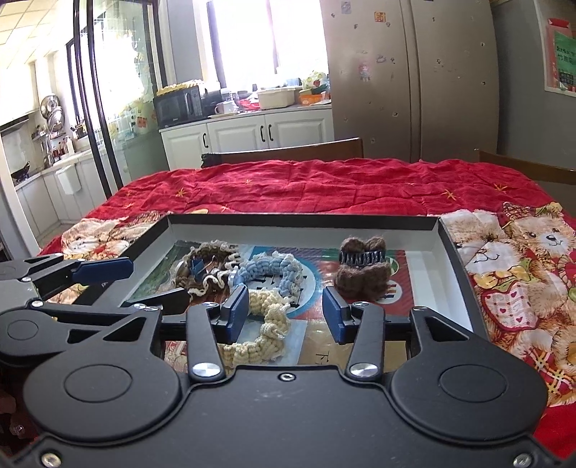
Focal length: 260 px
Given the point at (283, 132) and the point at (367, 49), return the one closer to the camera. The point at (367, 49)
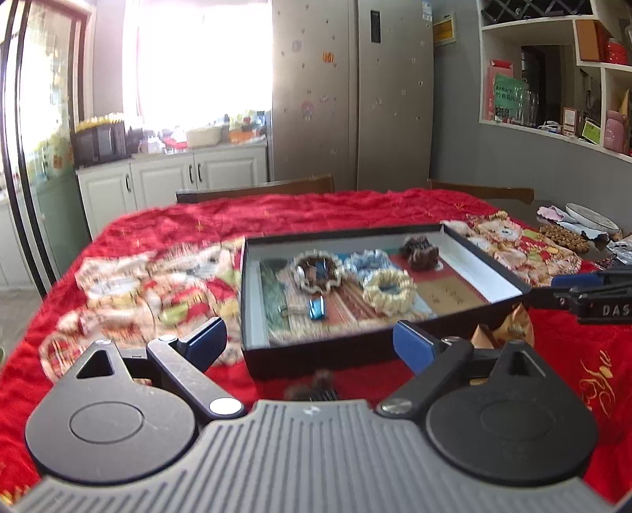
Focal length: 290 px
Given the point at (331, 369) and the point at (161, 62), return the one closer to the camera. The point at (331, 369)
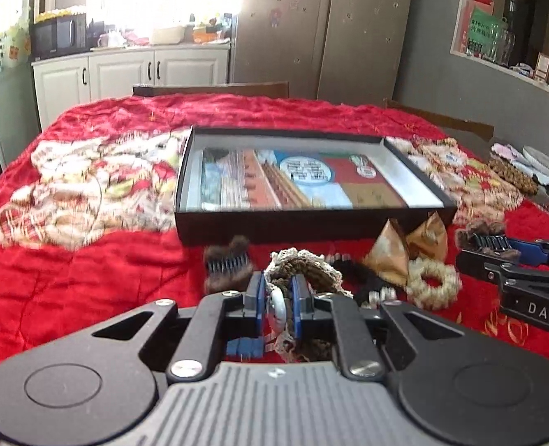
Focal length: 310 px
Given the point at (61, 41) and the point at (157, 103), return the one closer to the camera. The point at (157, 103)
